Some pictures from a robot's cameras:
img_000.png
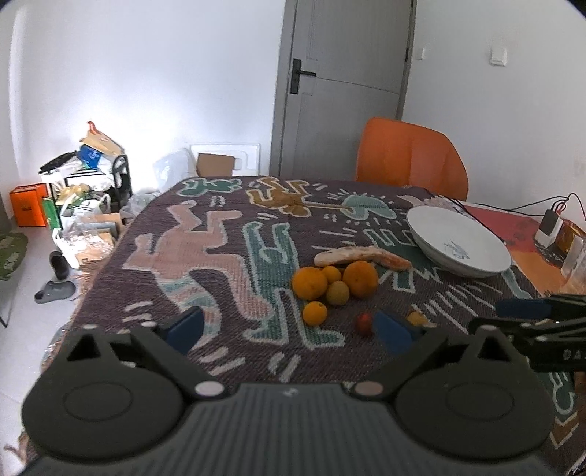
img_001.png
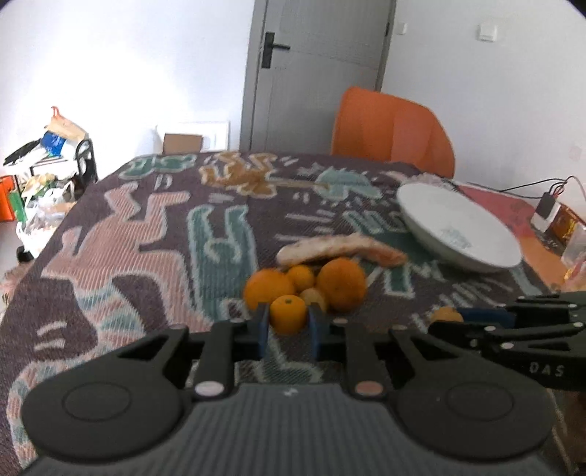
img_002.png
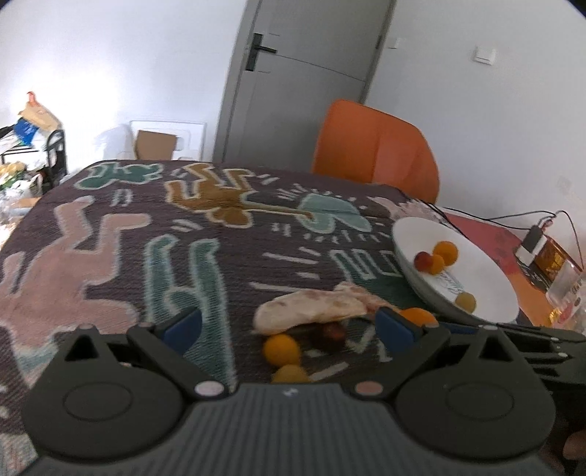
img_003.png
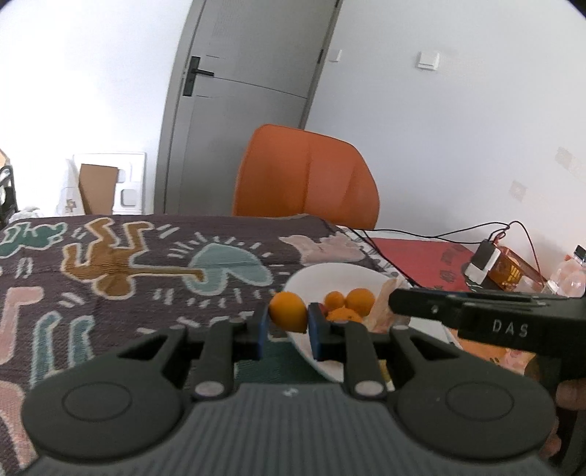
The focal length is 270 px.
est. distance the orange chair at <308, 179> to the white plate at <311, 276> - 533 millimetres
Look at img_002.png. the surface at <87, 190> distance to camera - 277 millimetres
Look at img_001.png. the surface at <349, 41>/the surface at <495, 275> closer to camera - the surface at <495, 275>
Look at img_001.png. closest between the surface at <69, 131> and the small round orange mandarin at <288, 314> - the small round orange mandarin at <288, 314>
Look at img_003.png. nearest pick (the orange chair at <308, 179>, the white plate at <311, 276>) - the white plate
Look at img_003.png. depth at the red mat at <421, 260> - 564 millimetres
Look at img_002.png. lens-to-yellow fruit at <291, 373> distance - 153 millimetres
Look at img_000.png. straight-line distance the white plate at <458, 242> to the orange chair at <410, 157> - 563 millimetres
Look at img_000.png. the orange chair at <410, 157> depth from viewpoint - 888 millimetres
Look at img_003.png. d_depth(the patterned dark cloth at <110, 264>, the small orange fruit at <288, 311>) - 138 millimetres
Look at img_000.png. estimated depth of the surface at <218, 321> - 256 millimetres
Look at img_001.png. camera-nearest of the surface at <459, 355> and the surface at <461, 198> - the surface at <459, 355>
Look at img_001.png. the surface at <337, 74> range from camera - 1468 millimetres
